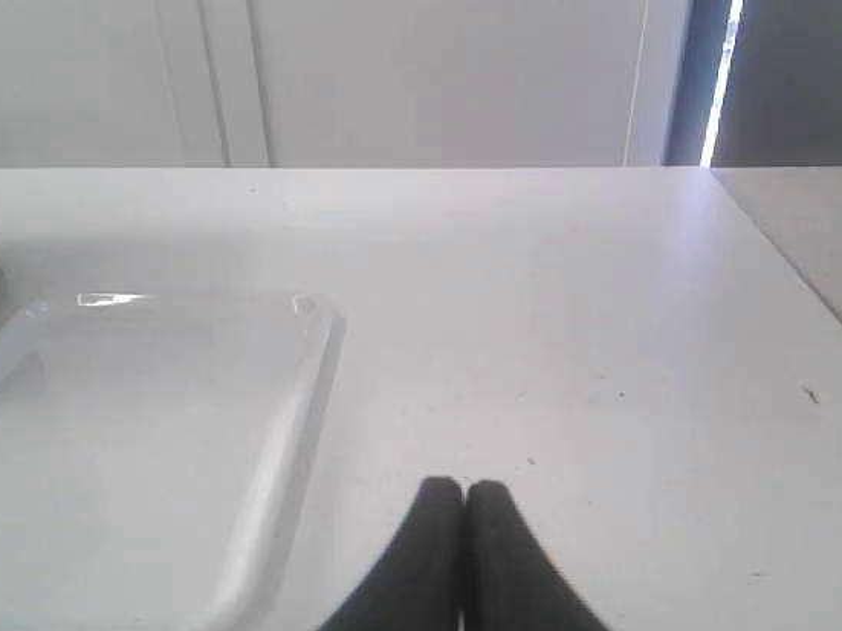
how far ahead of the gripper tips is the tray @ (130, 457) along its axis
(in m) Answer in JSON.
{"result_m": 0.233}
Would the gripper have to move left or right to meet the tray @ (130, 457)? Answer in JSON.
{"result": "left"}
